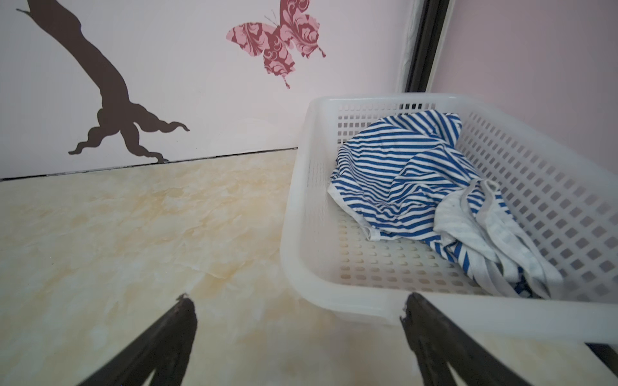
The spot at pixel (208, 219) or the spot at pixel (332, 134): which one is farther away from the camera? spot at pixel (332, 134)
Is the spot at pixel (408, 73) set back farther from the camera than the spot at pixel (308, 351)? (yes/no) Yes
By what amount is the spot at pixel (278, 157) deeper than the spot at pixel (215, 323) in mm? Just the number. 242
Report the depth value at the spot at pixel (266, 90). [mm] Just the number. 458
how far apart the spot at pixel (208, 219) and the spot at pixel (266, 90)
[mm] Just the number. 279
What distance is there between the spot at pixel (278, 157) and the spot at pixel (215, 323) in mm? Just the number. 303
